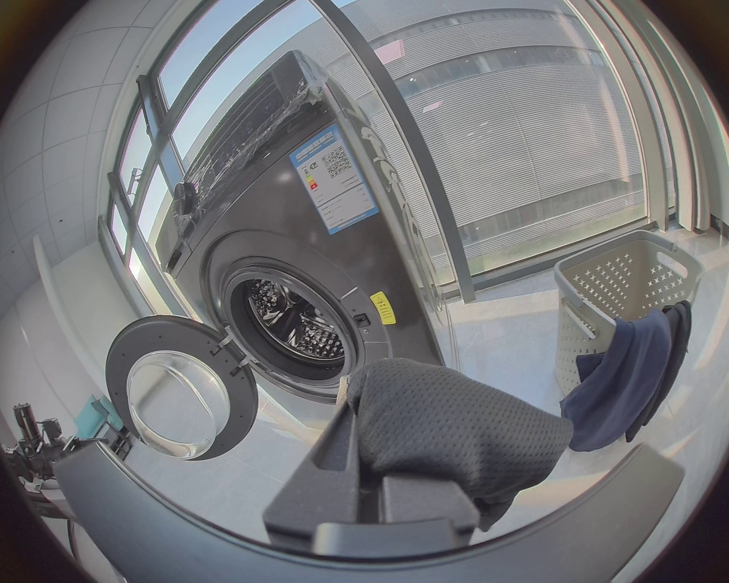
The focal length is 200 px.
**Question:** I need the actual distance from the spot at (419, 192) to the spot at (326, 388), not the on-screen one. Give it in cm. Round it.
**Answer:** Looks like 84 centimeters.

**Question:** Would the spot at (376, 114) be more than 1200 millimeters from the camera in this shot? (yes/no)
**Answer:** No

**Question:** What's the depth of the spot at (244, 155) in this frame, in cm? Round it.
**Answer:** It's about 20 centimeters away.

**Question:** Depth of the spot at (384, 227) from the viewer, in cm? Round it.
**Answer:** 22 centimeters, roughly.

